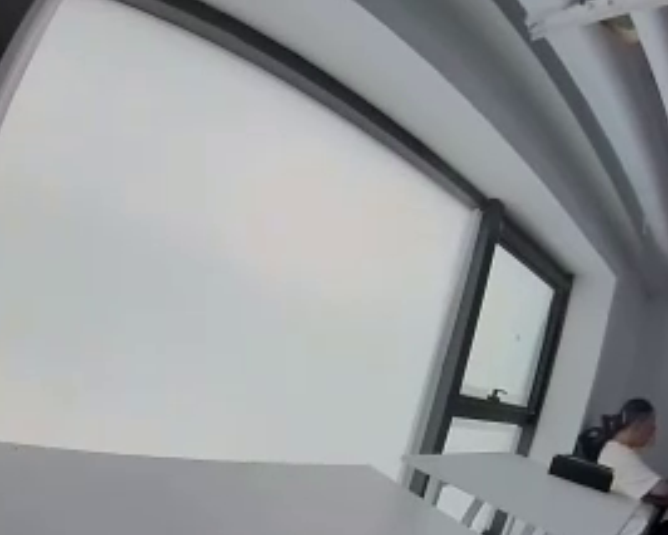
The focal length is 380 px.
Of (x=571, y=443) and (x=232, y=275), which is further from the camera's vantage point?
(x=571, y=443)

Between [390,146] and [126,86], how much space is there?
802mm

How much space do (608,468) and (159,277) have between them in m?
1.57

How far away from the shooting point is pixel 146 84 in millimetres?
910

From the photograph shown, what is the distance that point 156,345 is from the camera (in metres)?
0.91

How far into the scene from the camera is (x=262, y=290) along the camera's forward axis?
1.07 m

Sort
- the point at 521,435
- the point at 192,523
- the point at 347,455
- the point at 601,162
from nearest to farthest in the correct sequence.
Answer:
the point at 192,523 < the point at 347,455 < the point at 601,162 < the point at 521,435

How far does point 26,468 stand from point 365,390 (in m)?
1.05

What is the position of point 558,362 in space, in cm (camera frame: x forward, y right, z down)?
(188.0, 127.1, 48.7)

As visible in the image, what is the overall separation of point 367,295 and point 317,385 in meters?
0.35

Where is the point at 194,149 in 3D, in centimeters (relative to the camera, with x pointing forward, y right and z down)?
(97.6, -35.1, -30.9)

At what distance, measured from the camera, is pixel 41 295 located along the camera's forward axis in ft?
2.54

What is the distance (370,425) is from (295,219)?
0.77 m

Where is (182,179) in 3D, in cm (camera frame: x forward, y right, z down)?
(96.0, -37.8, -23.0)

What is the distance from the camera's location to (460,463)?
105.4cm

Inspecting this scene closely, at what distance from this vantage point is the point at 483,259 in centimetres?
150.5

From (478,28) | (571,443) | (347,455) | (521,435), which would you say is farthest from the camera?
(521,435)

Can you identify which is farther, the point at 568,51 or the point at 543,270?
the point at 543,270

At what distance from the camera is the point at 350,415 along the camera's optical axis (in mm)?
1240

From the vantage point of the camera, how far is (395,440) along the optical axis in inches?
53.58

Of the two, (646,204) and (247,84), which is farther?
(646,204)

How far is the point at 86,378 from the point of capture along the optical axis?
0.81 metres

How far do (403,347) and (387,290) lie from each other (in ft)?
0.76
